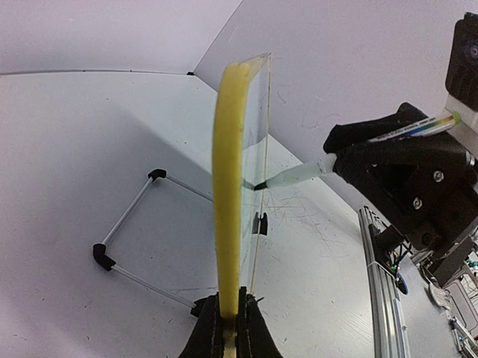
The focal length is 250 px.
* **offset from gripper axis to the marker seen at x=430, y=126:** Right 12 centimeters / up 6 centimeters.
* **jaw tips to the marker seen at x=430, y=126 forward along the tool axis:** 6 centimeters.
